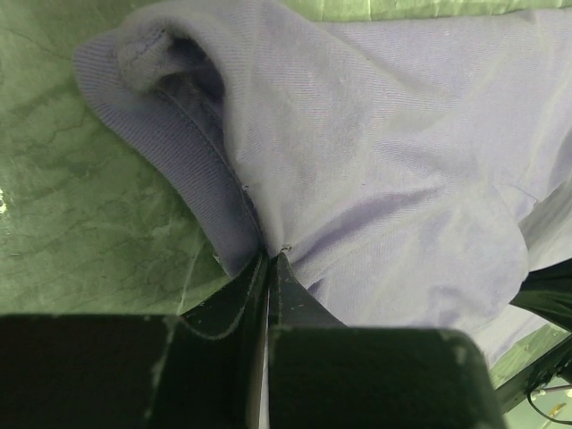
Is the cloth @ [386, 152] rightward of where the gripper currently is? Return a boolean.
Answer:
true
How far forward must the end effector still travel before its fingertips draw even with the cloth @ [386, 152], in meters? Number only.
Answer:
0.042
